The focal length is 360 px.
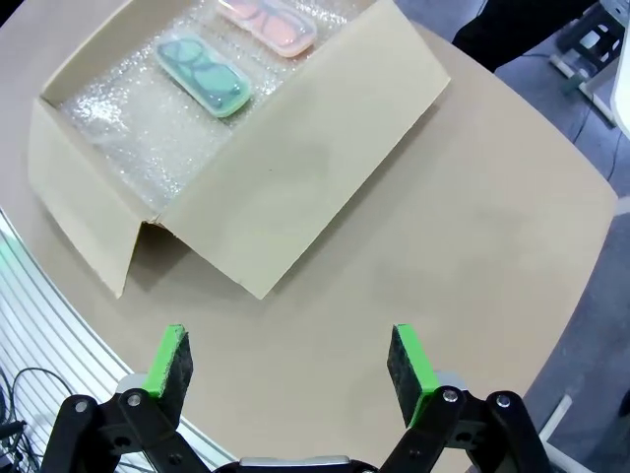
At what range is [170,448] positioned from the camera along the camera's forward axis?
0.233ft

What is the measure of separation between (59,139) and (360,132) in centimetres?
32.4

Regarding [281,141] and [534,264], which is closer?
[281,141]

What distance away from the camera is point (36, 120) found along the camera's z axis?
12.18 inches

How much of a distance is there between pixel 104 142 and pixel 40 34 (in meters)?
0.365

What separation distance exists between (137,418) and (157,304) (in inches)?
13.14

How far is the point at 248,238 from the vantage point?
332mm

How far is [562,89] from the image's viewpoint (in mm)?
1358

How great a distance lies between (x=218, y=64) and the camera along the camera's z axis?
39.5 centimetres

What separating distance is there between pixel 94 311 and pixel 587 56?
231.6 centimetres

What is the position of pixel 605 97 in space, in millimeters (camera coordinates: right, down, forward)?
(1617, -813, 1371)

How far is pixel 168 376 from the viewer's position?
0.104 meters

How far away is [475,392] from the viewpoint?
0.368 m

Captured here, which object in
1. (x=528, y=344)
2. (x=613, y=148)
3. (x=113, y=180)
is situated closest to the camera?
(x=113, y=180)

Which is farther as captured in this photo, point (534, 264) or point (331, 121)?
point (534, 264)

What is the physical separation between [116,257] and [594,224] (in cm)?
59.9

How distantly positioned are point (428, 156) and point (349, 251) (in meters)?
0.150

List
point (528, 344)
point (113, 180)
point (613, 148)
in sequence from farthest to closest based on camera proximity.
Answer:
point (613, 148) → point (528, 344) → point (113, 180)

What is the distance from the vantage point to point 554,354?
1207 millimetres

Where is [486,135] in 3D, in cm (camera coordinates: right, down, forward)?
(22.0, -13.8, 40.6)

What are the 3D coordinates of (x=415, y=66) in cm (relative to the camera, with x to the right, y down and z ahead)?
(11.2, -19.8, 35.4)

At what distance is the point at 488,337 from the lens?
14.77 inches

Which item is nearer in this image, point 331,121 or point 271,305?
point 331,121
